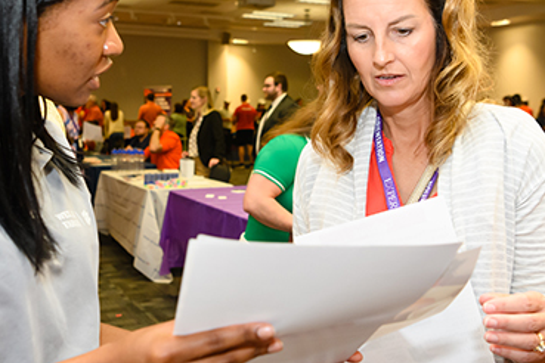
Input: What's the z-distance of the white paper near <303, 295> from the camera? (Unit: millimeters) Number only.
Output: 692
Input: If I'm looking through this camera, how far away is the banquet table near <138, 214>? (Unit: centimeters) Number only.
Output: 422.0
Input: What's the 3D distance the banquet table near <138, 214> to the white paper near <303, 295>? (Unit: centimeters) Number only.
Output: 362.4
